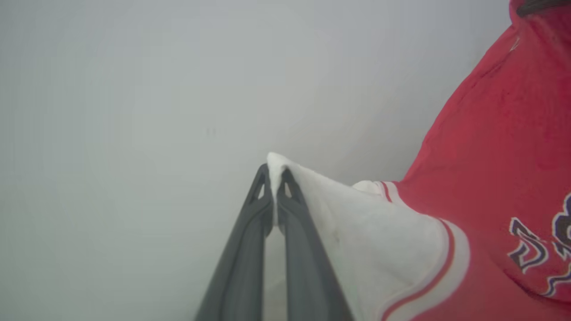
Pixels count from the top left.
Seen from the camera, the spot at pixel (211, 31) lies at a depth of 337 millimetres.
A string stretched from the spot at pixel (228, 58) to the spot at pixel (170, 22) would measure 96 millimetres.
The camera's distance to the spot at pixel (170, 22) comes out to 321 millimetres.
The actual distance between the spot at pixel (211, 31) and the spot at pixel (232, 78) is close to 76 millimetres.
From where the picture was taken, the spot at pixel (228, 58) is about 355 millimetres away.
